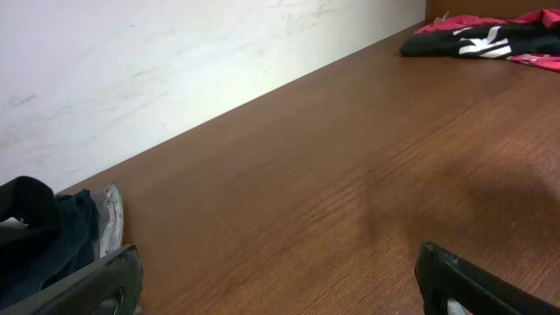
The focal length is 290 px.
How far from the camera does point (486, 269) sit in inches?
9.62

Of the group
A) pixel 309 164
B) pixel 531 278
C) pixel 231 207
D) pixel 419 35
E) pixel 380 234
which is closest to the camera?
pixel 531 278

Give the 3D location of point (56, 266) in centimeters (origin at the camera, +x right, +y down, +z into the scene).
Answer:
(-21.9, 10.6, 27.4)

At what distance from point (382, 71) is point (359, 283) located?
530mm

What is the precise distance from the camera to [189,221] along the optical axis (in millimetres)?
382

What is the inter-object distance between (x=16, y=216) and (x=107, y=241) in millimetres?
96

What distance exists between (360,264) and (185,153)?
15.31 inches

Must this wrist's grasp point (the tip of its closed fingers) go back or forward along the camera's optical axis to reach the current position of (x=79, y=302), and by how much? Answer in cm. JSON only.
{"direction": "back", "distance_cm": 2.8}

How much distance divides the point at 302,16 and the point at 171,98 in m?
0.366

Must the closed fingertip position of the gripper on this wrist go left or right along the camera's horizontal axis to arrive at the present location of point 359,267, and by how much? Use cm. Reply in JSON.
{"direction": "right", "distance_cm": 7.6}

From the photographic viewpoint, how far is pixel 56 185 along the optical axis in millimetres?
530

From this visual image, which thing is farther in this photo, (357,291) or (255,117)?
(255,117)

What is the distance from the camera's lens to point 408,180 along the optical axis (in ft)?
1.156

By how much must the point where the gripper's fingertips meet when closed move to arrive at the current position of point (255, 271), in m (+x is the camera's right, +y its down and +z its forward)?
(-0.025, 0.084, 0.199)

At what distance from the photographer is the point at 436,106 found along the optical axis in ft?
1.576

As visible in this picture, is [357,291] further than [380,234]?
No

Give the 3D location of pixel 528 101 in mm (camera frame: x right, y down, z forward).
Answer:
(377, -86, 429)

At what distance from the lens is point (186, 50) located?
1.866 feet

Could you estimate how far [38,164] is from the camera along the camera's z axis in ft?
1.654

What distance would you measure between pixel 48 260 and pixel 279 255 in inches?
9.29

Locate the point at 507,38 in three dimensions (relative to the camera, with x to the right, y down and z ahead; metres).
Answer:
(0.457, -0.242, 0.566)

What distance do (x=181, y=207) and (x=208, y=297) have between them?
0.528 feet

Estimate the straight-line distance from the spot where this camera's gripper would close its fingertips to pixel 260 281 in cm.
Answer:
21.1

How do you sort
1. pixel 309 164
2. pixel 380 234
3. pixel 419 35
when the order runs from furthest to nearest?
pixel 419 35, pixel 309 164, pixel 380 234

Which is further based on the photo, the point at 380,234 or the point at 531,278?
the point at 380,234

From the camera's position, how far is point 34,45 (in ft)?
1.461

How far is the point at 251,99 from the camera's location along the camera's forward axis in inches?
27.07
